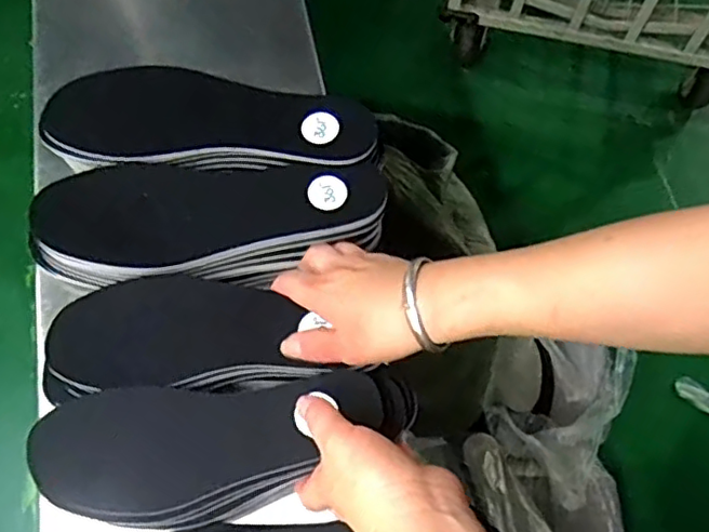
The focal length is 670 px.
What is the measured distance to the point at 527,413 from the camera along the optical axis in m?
1.070

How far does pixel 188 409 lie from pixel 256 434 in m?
0.045

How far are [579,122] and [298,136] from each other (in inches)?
48.82

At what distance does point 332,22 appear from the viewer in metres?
1.725

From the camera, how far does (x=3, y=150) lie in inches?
22.51

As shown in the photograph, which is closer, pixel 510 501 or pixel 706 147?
pixel 510 501

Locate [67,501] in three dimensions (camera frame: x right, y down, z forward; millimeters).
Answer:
(-170, 139, 396)

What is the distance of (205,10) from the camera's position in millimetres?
766

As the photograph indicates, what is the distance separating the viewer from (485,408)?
102.4 cm

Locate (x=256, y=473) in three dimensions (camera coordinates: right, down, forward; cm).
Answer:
(-6.0, 12.6, 40.8)

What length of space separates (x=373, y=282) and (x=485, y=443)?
27.89 inches

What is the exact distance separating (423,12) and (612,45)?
0.508m

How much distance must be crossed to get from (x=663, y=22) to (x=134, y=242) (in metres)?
1.363

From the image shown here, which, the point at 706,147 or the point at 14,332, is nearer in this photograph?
the point at 14,332

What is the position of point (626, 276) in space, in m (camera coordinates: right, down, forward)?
(0.134, 0.005, 0.329)

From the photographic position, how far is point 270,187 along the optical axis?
18.86 inches

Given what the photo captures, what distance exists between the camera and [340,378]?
0.420 m

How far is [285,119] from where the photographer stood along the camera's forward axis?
1.647 ft

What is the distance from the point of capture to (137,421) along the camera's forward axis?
41.2 centimetres

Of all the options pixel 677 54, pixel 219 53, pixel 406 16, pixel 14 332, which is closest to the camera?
pixel 14 332

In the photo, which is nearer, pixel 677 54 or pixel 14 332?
pixel 14 332

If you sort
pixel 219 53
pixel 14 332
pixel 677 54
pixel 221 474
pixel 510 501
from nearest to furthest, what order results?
pixel 221 474
pixel 14 332
pixel 219 53
pixel 510 501
pixel 677 54

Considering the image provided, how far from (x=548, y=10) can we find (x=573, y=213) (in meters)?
0.452
